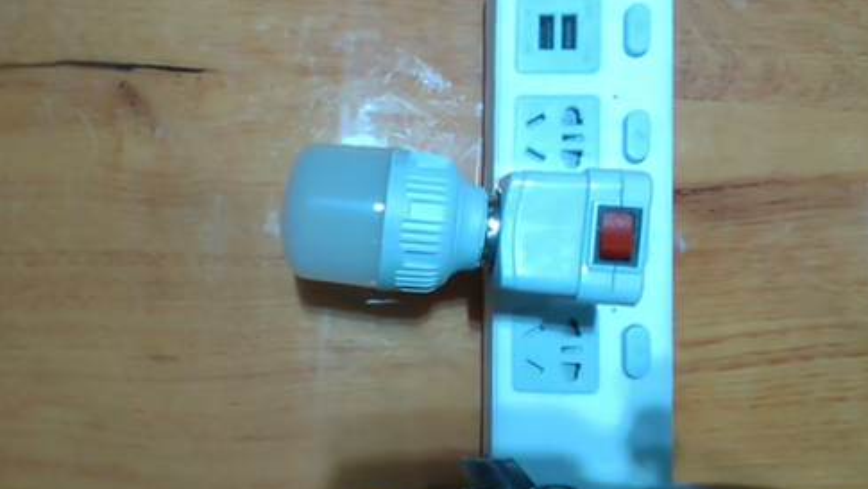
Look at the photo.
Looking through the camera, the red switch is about 25.3 cm away.
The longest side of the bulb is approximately 6.9 cm.
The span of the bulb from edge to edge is 4.6 cm.
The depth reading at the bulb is 26.2 cm.
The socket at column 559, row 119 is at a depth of 31.9 cm.
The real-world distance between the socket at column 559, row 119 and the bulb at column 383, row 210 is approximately 10.1 cm.
